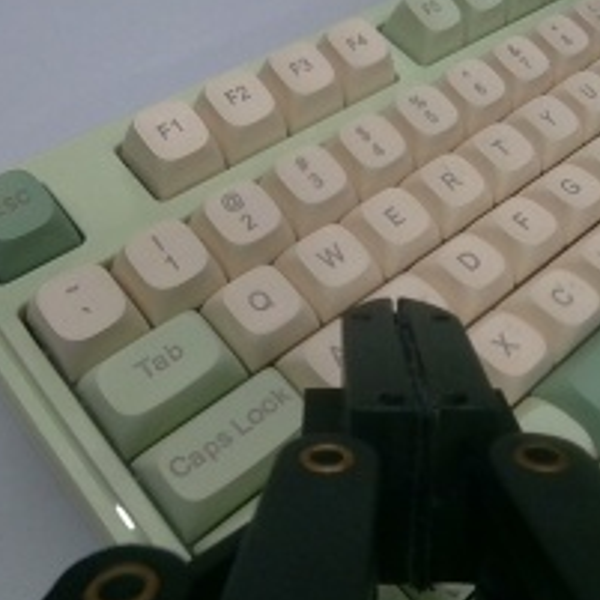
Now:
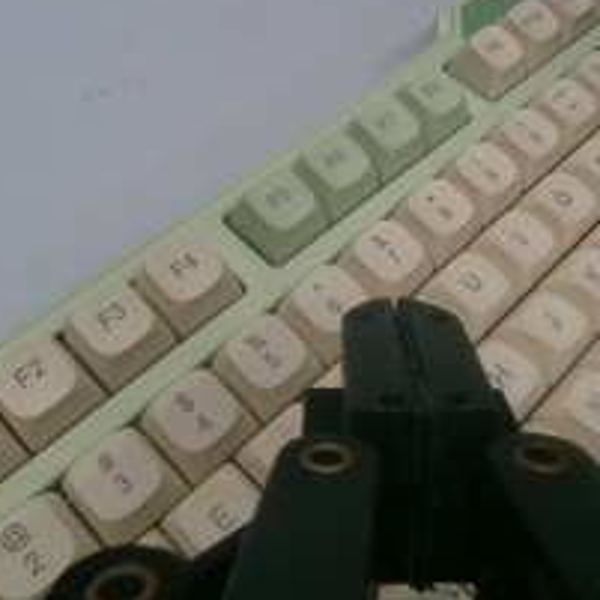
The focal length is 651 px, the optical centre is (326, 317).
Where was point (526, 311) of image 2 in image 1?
out of view
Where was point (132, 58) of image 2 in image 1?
out of view
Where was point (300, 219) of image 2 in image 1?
[448, 26]
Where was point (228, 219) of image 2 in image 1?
[381, 29]
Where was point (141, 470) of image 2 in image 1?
[331, 173]
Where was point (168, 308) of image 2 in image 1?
[343, 73]
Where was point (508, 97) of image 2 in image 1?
out of view
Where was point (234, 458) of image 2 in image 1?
[396, 188]
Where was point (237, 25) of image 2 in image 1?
out of view
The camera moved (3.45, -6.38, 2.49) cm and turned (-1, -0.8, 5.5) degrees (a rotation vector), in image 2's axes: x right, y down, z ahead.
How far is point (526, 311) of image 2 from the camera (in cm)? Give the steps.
Match in image 1: out of view, so can't triangulate
Estimated depth ≈ 14.8 cm
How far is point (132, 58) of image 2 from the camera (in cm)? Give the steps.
Match in image 1: out of view, so can't triangulate
Estimated depth ≈ 24.0 cm
